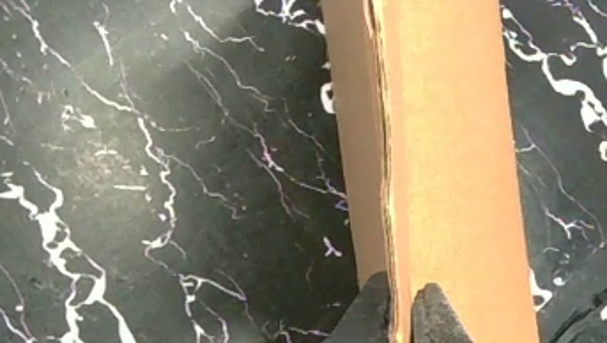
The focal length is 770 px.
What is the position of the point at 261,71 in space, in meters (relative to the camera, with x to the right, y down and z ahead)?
(-0.025, -0.063, 0.500)

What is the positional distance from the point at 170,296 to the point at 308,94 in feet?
0.50

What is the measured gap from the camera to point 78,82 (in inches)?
18.65

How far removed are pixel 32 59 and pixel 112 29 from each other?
0.05 m

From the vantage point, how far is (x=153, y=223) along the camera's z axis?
0.47 m

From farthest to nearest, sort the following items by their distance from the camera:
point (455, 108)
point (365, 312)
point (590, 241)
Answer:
point (590, 241) > point (455, 108) > point (365, 312)

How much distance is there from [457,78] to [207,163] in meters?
0.33

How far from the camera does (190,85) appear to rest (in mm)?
488

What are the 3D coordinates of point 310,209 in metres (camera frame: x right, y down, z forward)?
(0.006, 0.025, 0.495)

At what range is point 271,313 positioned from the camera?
481 millimetres

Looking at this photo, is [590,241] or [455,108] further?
[590,241]

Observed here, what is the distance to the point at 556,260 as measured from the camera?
532mm

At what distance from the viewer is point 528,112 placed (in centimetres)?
54.1

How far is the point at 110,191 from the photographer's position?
1.541 ft

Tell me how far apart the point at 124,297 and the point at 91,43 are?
0.15 m

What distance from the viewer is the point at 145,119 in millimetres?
480

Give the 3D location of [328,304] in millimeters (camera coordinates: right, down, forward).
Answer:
(17, 85, 490)

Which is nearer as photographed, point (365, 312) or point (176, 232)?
point (365, 312)

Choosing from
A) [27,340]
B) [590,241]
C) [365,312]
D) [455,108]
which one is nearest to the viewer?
[365,312]

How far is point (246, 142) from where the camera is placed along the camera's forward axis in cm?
49.2

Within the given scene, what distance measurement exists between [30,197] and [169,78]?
0.344 feet

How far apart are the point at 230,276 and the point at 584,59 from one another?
0.31 metres
